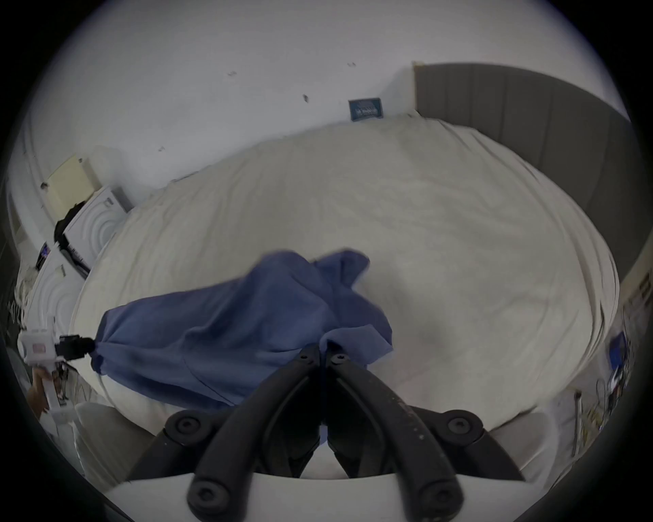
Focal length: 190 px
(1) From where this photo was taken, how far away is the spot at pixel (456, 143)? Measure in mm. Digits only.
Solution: 389
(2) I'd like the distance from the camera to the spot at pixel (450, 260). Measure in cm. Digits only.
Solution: 20.9
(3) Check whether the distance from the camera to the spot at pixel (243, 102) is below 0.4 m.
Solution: No.
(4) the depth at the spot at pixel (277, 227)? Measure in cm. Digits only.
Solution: 30.8
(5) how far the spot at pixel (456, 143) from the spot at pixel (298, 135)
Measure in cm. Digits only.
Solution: 67.1
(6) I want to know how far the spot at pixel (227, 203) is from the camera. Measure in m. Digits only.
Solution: 0.409
